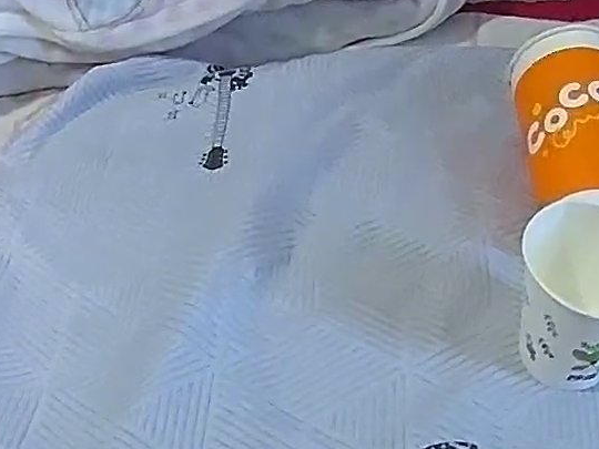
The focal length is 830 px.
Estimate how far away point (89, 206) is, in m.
0.516
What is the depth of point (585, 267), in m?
0.371
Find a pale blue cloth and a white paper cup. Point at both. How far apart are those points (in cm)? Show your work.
Pale blue cloth: at (217, 367), depth ≈ 43.0 cm
White paper cup: at (594, 267), depth ≈ 37.0 cm
Difference across the image ≈ 18.7 cm
Depth difference = 43.0 - 37.0 = 6.0 cm
Total distance = sqrt(difference across the image^2 + depth difference^2) = sqrt(18.7^2 + 6.0^2) = 19.6 cm
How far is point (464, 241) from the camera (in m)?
0.476
